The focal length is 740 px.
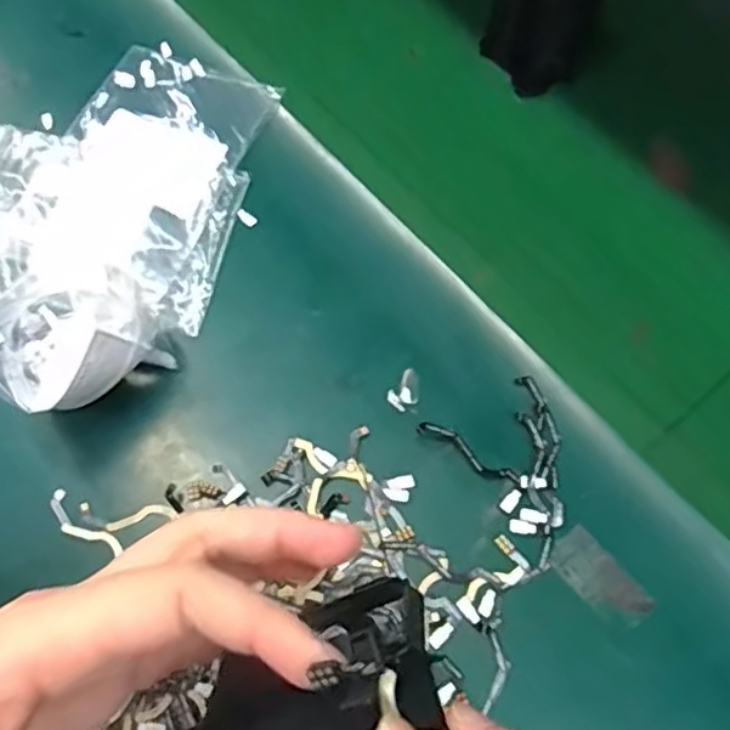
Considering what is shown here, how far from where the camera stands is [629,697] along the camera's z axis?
0.304m

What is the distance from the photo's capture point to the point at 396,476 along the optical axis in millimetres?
329

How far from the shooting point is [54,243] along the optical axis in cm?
37.4

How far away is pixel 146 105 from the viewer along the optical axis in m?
0.406

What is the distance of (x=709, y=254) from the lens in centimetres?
40.8

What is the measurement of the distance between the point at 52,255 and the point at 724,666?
0.356m

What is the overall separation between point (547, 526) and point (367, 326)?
0.403ft

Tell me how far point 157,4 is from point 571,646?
41.1cm

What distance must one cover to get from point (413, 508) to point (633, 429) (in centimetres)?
11.4

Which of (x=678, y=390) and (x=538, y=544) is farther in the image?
(x=678, y=390)

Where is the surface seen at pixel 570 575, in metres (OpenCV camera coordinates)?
(0.085, 0.088, 0.319)

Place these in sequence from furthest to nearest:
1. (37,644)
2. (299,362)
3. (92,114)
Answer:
1. (92,114)
2. (299,362)
3. (37,644)

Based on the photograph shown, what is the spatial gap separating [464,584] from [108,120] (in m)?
0.304

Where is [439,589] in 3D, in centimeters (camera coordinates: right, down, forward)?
(3.0, 9.4, 31.4)

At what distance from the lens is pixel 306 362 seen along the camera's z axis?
0.354 m

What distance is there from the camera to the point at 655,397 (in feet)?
1.201

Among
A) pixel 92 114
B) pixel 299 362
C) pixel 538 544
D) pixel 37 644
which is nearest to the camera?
pixel 37 644

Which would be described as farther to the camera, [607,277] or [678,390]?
[607,277]

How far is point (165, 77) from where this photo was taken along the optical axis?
0.413 m

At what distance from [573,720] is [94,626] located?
206 mm

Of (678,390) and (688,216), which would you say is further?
(688,216)

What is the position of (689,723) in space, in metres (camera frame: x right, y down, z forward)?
(0.126, 0.139, 0.300)

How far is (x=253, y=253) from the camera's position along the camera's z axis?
37.6 centimetres
